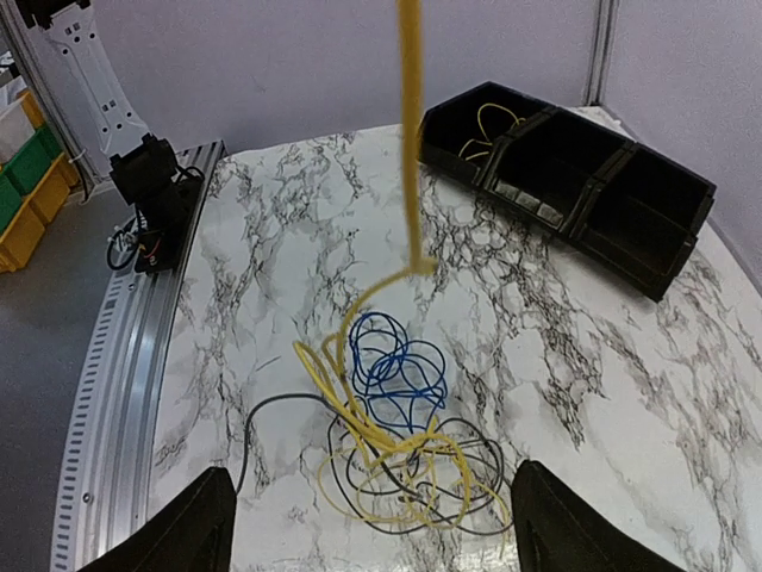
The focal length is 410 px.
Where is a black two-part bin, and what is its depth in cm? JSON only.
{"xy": [623, 203], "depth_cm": 47.0}
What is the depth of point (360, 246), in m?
0.475
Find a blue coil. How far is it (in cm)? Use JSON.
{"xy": [398, 370], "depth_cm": 36.6}
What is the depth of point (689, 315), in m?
0.351
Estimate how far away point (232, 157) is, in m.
0.654
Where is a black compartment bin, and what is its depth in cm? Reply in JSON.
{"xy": [445, 154], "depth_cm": 49.8}
